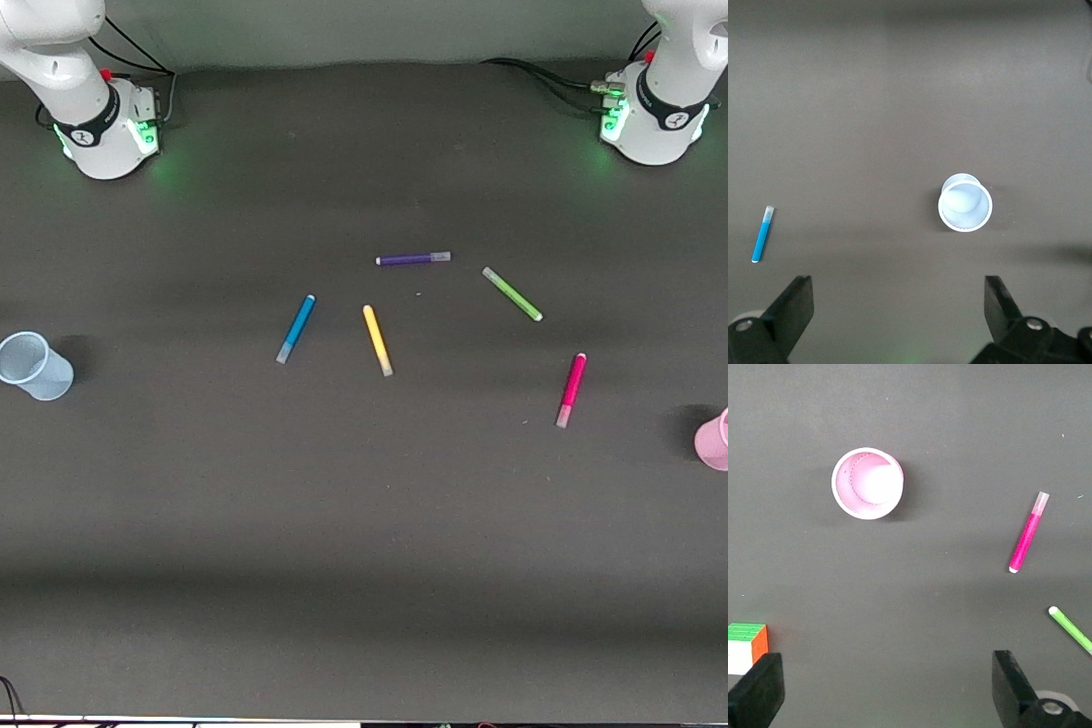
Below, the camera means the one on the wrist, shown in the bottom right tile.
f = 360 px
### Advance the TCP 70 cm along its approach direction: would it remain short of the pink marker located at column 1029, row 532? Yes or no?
no

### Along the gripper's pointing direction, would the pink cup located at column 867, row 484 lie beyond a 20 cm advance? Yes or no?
yes

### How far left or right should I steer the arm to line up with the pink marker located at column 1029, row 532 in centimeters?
right: 19.1

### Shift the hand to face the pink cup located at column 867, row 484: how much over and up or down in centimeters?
left: 5.7 / up: 11.2

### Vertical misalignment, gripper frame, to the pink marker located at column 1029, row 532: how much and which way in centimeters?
up: 3.9

